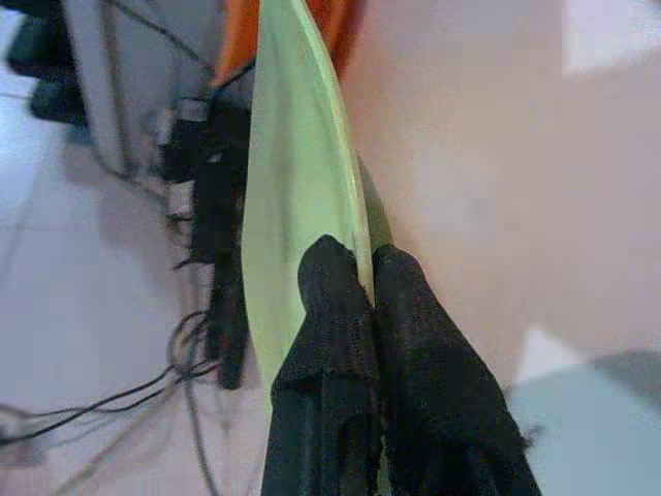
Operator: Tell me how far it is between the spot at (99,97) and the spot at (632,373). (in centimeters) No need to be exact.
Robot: Close to 68 centimeters.
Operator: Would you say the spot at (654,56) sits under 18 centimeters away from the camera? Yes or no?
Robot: yes
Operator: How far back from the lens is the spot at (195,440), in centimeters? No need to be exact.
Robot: I'd estimate 56 centimeters.
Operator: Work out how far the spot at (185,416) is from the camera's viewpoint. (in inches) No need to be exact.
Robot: Looks like 22 inches.
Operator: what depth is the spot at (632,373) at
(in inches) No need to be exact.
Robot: 3 inches.
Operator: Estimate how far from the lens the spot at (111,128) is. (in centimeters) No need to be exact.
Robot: It's roughly 63 centimeters from the lens.
